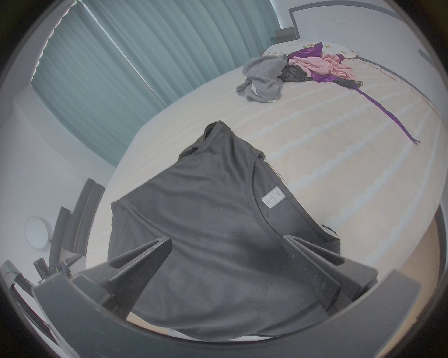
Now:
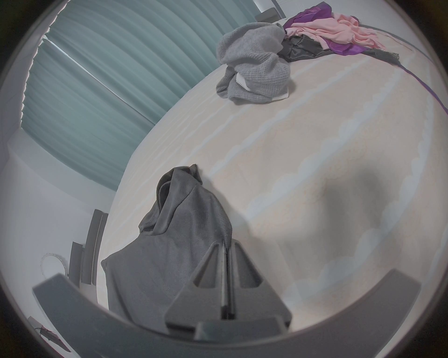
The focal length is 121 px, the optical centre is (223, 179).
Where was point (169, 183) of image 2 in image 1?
[213, 126]
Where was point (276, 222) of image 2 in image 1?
[262, 138]
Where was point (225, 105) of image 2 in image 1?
[241, 99]
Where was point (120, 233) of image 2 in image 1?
[141, 174]
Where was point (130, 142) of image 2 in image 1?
[137, 117]
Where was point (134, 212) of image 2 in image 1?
[163, 155]
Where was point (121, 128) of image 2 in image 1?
[131, 102]
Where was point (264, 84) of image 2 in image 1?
[265, 94]
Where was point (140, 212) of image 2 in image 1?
[172, 152]
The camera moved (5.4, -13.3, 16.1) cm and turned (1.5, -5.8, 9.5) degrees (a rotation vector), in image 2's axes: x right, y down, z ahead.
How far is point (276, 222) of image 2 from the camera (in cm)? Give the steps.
In image 1: (262, 138)
Lens distortion: too large to triangulate
Depth ≈ 8.8 cm
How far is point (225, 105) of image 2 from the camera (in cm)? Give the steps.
In image 1: (241, 99)
Lens distortion: too large to triangulate
Depth ≈ 24.2 cm
